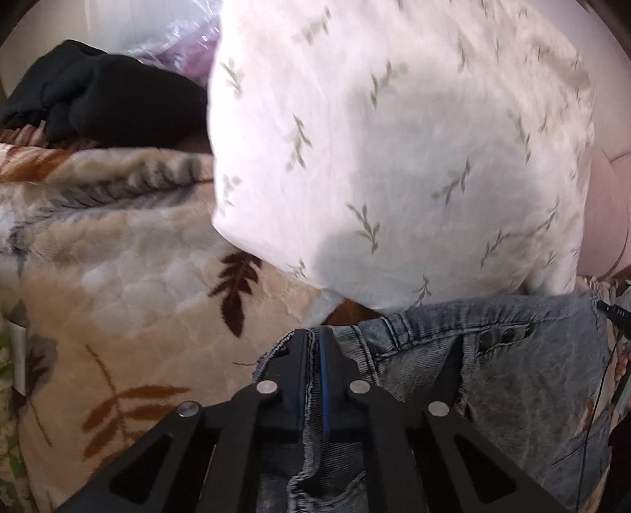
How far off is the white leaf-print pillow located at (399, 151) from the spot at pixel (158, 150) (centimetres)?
16.6 cm.
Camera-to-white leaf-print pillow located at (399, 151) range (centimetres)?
10.3 cm.
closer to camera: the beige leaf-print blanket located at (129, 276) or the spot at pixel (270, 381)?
The spot at pixel (270, 381).
